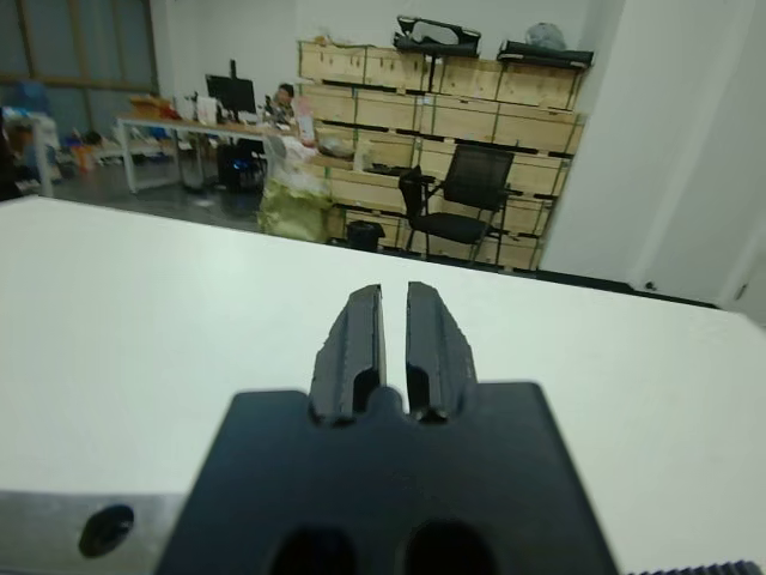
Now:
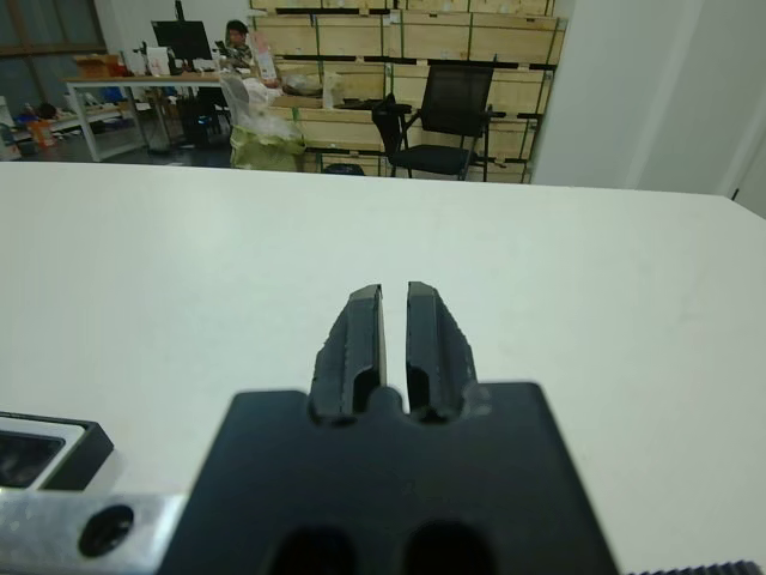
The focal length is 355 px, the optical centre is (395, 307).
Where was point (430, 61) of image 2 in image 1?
[457, 140]
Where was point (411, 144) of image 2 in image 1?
[431, 211]
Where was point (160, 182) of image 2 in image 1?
[207, 244]
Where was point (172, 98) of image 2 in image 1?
[213, 142]
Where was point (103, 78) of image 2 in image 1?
[152, 118]
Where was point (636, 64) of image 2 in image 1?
[649, 161]
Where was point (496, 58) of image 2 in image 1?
[518, 143]
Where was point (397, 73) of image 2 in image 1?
[426, 148]
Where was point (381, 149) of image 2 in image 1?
[402, 211]
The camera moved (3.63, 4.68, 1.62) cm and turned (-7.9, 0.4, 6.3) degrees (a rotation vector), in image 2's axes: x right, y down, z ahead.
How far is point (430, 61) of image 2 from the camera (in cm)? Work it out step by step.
Match in image 1: (457, 140)
Lens distortion: small
Without the rotation = (457, 140) rotated by (7.9, -0.4, -6.3) degrees = (436, 70)
Disparity in y = 70 - 61 = 9 px, too small to triangulate
Depth by eye ≈ 224.6 cm
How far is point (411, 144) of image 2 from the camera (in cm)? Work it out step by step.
Match in image 1: (431, 211)
Lens distortion: small
Without the rotation = (431, 211) rotated by (7.9, -0.4, -6.3) degrees = (416, 153)
Disparity in y = 153 - 144 = 9 px, too small to triangulate
Depth by eye ≈ 239.9 cm
